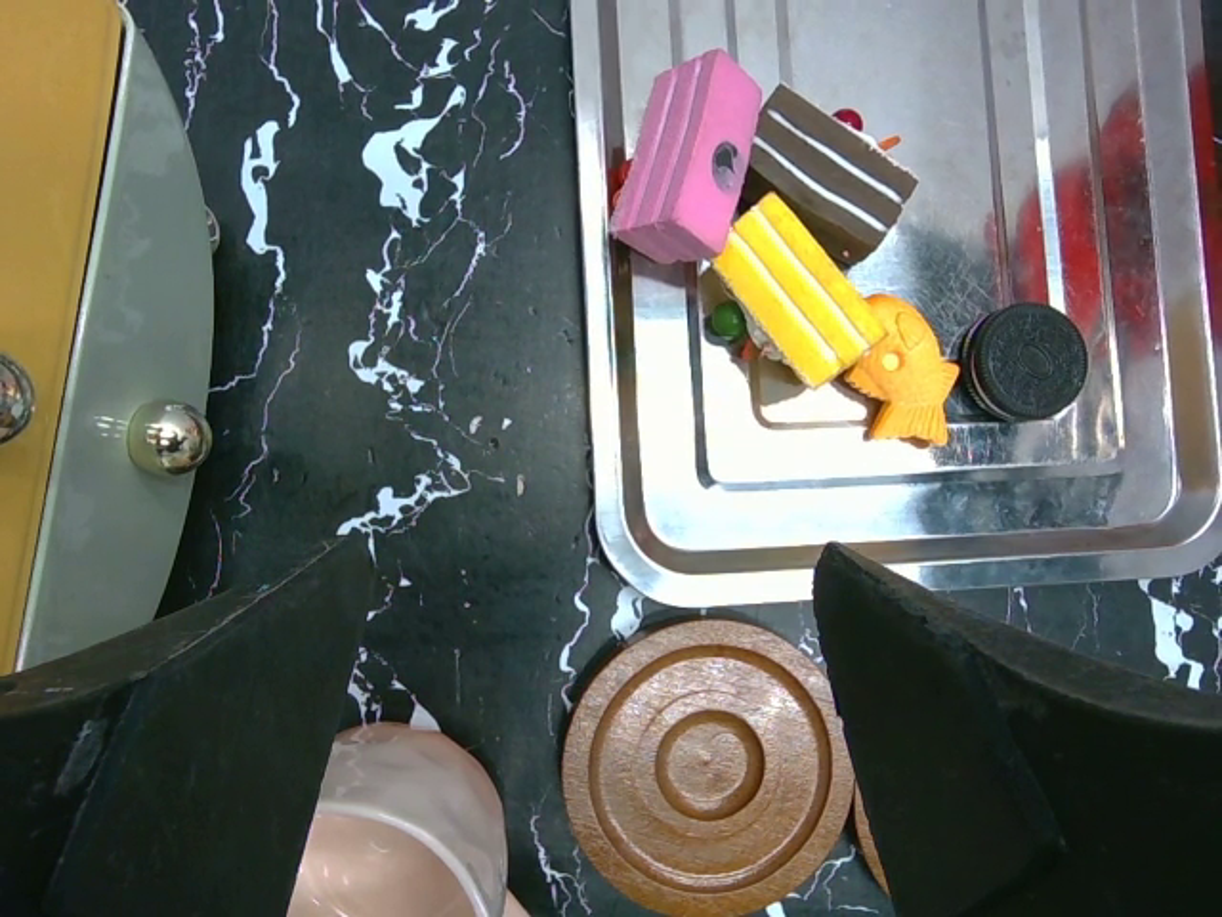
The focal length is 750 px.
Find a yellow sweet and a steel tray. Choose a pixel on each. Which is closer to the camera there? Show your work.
Yellow sweet: pixel (774, 266), depth ≈ 26.0 cm
Steel tray: pixel (1041, 113), depth ≈ 30.5 cm
Compare the depths: 26.0 < 30.5
Answer: yellow sweet
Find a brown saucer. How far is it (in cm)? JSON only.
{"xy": [707, 755], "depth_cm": 27.7}
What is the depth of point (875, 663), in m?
0.114
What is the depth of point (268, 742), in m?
0.105
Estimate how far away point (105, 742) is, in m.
0.071
